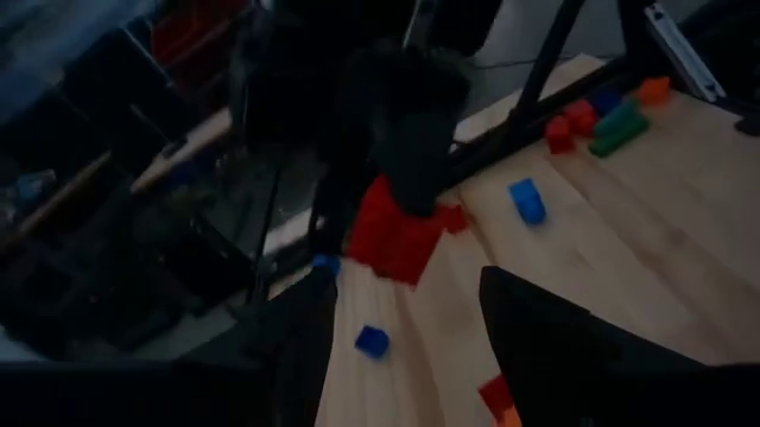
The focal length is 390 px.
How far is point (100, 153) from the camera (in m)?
3.586
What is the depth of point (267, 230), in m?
2.966
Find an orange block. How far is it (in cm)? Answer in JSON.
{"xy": [653, 94], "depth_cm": 53.3}
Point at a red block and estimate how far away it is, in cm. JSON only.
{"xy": [558, 134], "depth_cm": 54.9}
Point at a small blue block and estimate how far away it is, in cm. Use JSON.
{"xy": [373, 342], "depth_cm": 47.3}
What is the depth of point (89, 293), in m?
2.473
